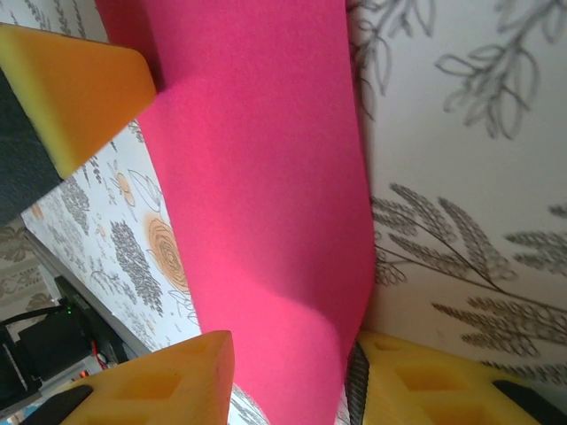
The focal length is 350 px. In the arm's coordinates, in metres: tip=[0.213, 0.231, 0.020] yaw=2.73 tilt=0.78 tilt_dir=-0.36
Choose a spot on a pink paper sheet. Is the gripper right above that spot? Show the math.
Pink paper sheet: pixel (251, 133)
Going straight down, the gripper lands at: (312, 325)
Gap right in the picture ≈ -0.020 m
Gap up in the picture ≈ 0.053 m
Picture right, in the arm's axes = (cos(yaw), sin(yaw)) = (cos(2.73), sin(2.73)) = (-0.916, 0.400)
Picture up, in the arm's axes = (-sin(yaw), cos(yaw)) = (-0.400, -0.916)
Move = gap right × picture right + gap up × picture up = -0.020 × (-0.916, 0.400) + 0.053 × (-0.400, -0.916) = (-0.003, -0.057) m
Goal = tip + move = (0.213, 0.231) + (-0.003, -0.057) = (0.210, 0.174) m
Length of the move = √((-0.003)² + (-0.057)²) = 0.057 m
Lined up (within 0.02 m)? 0.057 ≥ 0.02, so no
